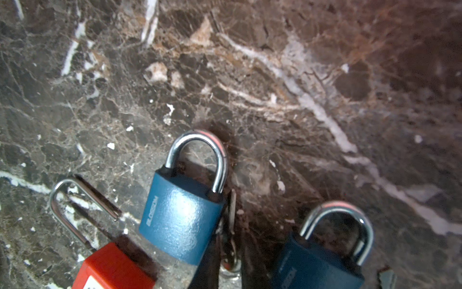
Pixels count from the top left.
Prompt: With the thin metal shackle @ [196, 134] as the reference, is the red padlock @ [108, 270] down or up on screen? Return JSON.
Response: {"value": "down"}

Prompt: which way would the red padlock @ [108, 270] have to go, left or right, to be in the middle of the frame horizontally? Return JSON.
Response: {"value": "right"}

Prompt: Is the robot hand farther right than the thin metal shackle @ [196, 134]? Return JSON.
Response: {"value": true}

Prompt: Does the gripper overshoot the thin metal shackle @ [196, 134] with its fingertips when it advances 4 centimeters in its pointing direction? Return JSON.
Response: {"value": true}

